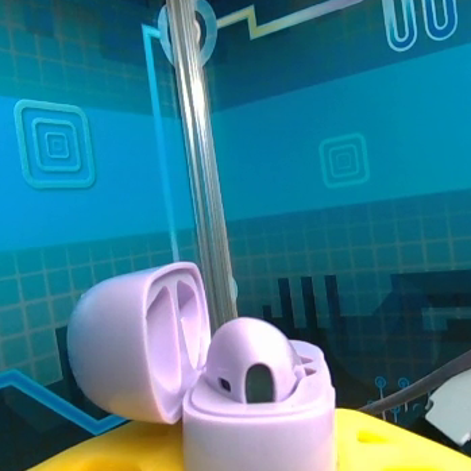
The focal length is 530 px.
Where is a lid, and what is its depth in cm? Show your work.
Location: (141, 327)
Edges: (139, 271), (139, 420)
Size in the image = 420 - 271 = 149 px
Actual size ≈ 2.0 cm
Depth = focal length × actual size / size in the image = 530 × 2.0 / 149 = 7.1 cm
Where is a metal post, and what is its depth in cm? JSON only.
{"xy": [212, 239], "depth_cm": 91.4}
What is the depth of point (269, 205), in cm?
87.5
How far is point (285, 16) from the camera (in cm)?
81.5
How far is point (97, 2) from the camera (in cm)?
77.8
